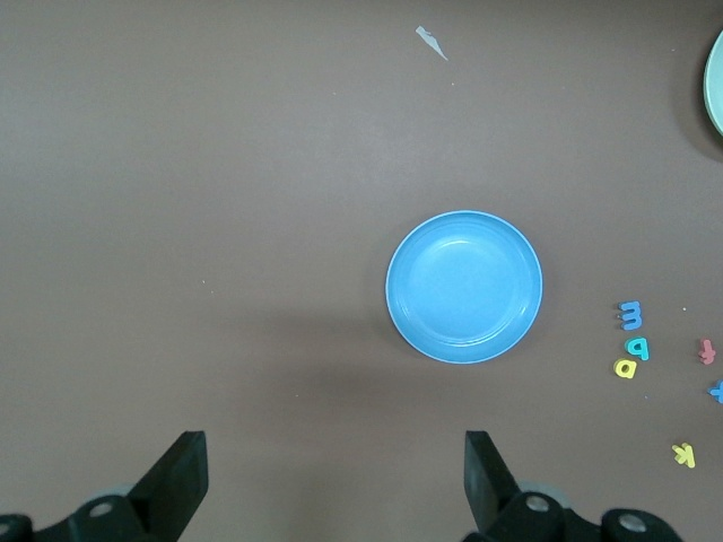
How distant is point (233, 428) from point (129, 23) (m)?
0.55
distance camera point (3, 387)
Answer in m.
0.62
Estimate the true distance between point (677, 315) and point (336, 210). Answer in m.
0.47
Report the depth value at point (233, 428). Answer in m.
0.61
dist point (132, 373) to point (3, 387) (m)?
0.19
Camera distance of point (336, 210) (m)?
0.57
